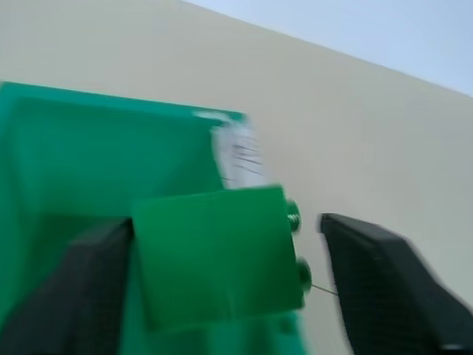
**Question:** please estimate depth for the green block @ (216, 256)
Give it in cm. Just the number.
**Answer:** 9.3

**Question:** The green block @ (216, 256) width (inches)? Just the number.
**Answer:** 1.4

